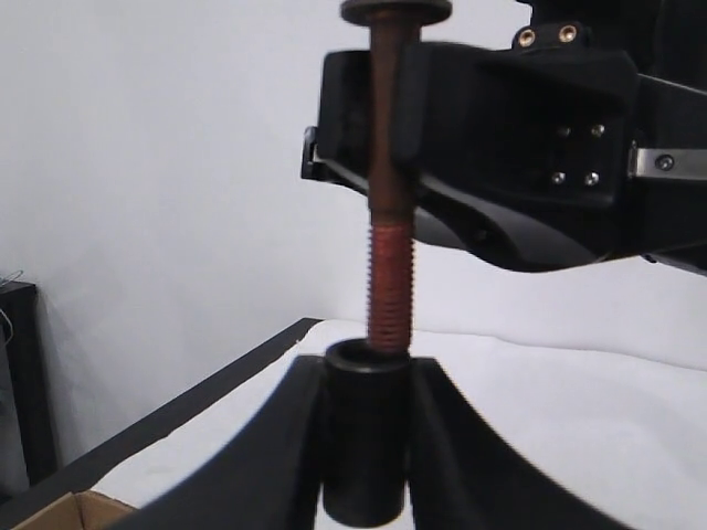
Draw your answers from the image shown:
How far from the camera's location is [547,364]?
729mm

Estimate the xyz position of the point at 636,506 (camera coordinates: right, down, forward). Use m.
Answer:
(0.238, 0.224, 0.465)

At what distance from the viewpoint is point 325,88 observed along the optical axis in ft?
0.344

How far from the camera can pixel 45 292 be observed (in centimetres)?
129.0

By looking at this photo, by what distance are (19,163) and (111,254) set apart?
309 millimetres

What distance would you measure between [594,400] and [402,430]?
2.009ft

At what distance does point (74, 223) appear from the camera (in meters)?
1.173

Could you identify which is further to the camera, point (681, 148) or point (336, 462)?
point (681, 148)

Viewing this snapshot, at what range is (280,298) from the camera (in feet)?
3.184

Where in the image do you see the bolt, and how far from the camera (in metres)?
(390, 220), 0.102 metres

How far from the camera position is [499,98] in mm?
115

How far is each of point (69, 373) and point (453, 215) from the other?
141.9 centimetres

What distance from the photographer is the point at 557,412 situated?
2.022 ft

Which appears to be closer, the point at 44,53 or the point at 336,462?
the point at 336,462

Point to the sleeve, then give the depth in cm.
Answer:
[366,441], 10.2 cm

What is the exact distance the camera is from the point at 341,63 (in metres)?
0.103

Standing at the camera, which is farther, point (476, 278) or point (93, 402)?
point (93, 402)

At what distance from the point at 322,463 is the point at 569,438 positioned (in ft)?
1.751

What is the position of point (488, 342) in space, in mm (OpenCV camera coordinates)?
(198, 150, 807)
